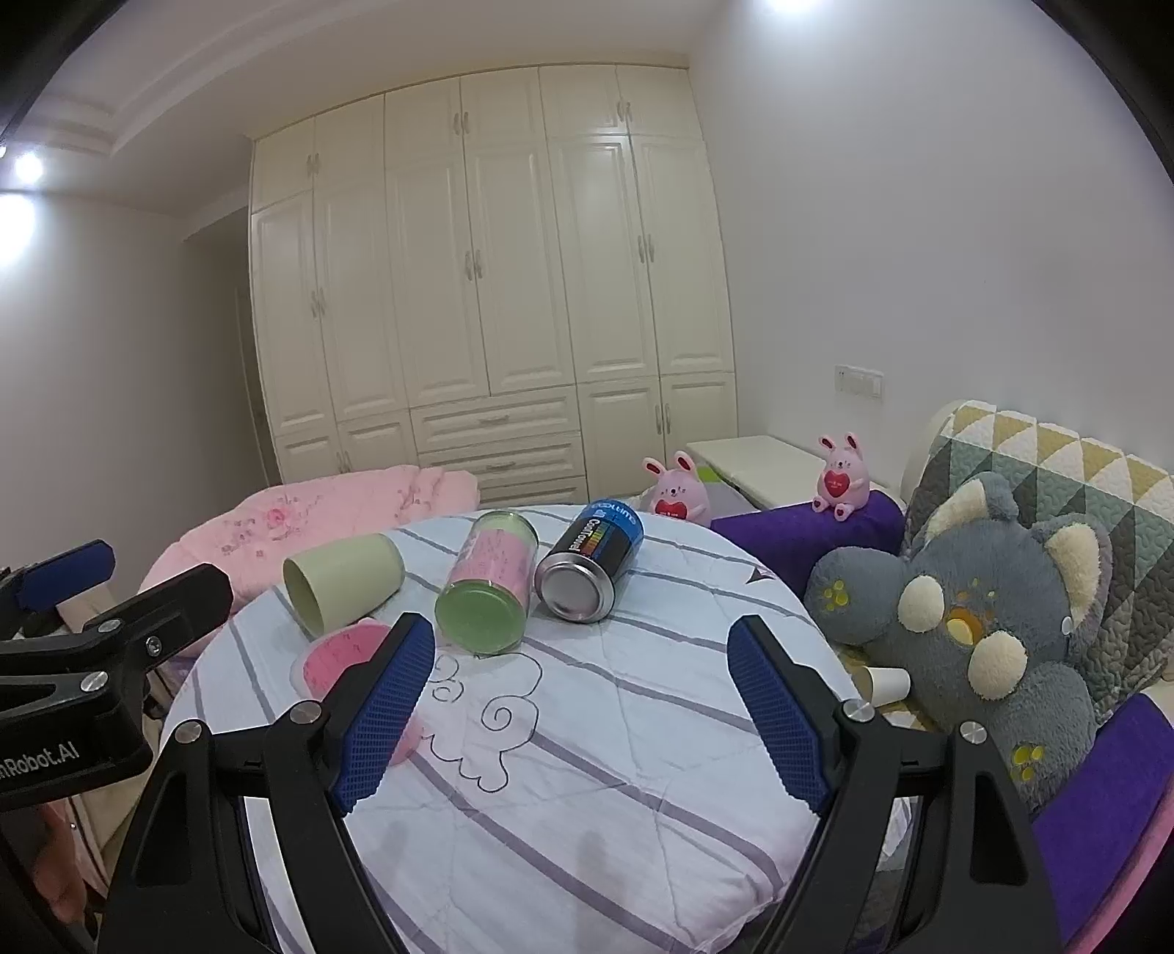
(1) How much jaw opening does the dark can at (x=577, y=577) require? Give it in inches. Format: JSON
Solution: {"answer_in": 2.2}
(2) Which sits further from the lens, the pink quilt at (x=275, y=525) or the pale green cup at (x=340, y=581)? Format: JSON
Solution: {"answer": "pink quilt"}
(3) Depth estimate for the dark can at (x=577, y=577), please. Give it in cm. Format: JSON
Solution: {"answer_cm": 32.8}
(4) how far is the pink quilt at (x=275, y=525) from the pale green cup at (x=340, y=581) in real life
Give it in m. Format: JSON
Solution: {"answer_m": 1.003}
